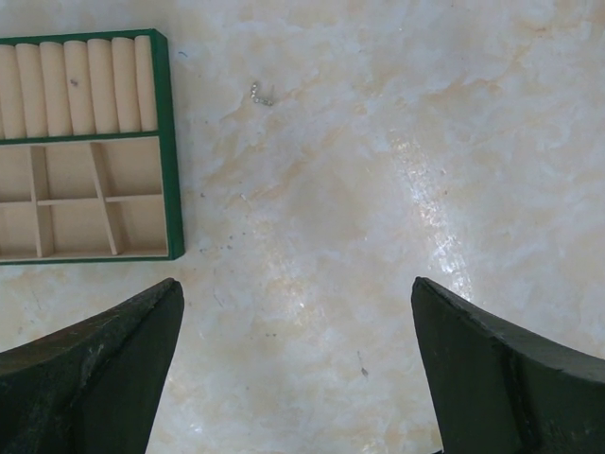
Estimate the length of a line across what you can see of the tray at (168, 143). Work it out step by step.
True size ≈ 15.5 cm
Edge pixels: (39, 36), (46, 263)
Size in pixels = √((46 − 39)² + (263 − 36)²) = 227 px
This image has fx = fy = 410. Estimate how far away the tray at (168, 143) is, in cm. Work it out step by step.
Distance from the camera = focal length × true size / size in pixels = 410 × 15.5 / 227 = 28.0 cm
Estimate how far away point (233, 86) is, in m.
0.289
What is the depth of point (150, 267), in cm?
31.2
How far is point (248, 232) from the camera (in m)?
0.305
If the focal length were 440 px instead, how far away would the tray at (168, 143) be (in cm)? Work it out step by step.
Distance from the camera = focal length × true size / size in pixels = 440 × 15.5 / 227 = 30.0 cm
